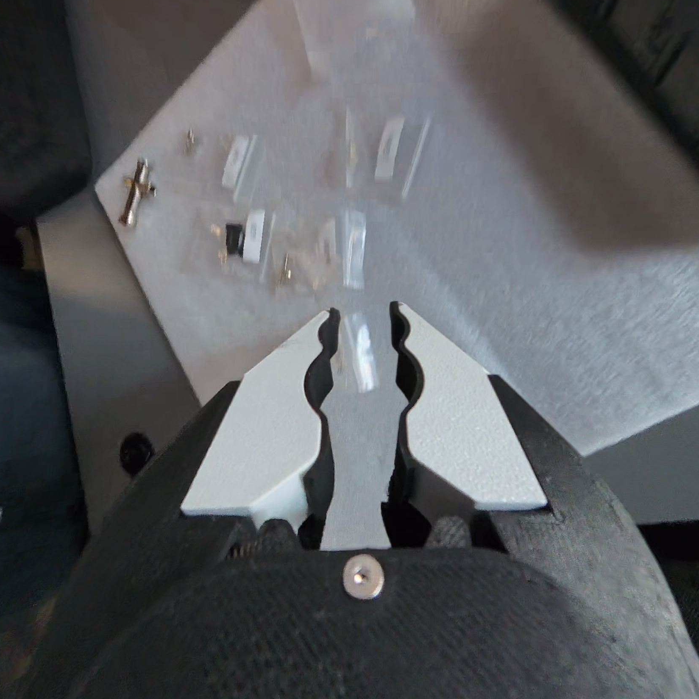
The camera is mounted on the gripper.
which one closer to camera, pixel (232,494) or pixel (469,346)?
pixel (232,494)
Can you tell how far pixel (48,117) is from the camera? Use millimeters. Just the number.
254
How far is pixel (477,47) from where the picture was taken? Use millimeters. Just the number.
158
